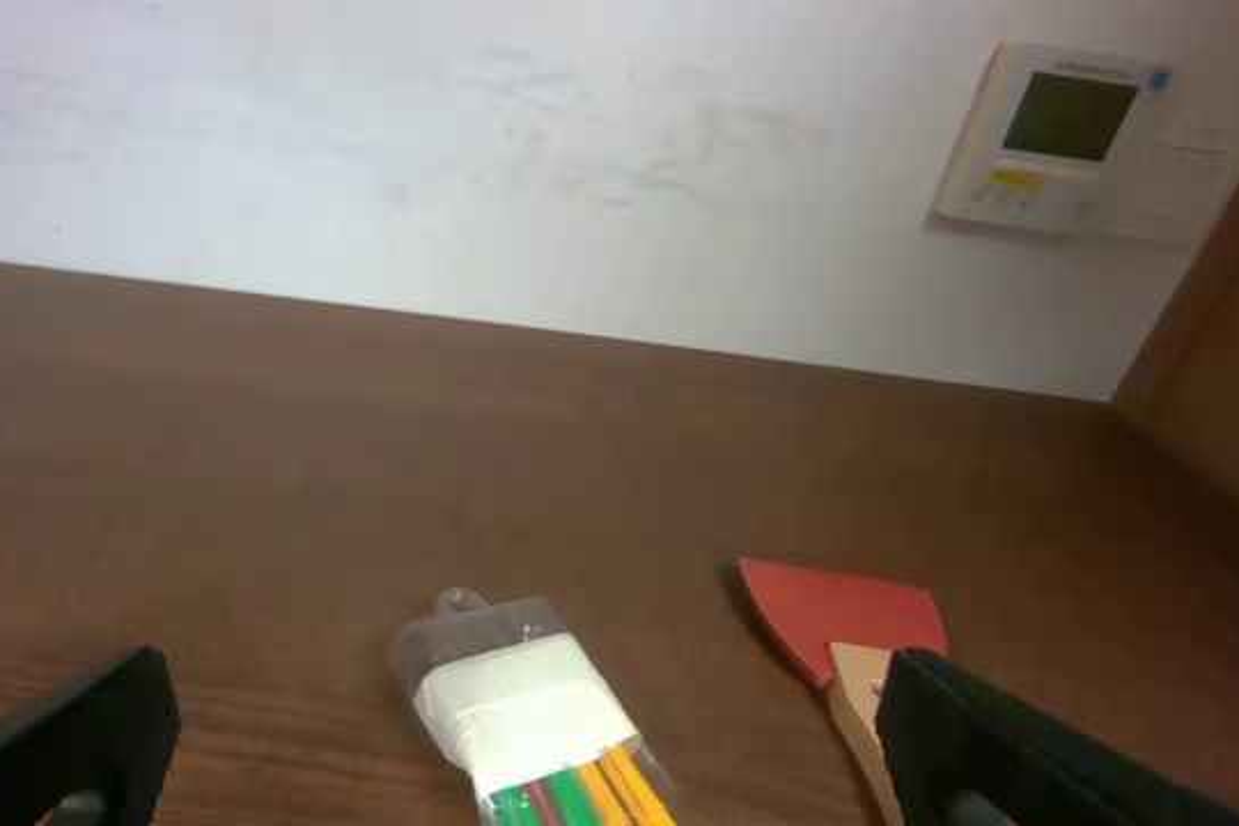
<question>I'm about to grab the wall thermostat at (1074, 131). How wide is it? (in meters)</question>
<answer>0.144 m</answer>
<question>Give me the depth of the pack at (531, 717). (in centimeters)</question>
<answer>25.6 cm</answer>
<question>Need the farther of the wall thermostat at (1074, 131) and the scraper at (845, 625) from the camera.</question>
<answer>the wall thermostat</answer>
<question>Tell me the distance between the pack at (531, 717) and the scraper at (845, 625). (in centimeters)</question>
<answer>17.3 cm</answer>
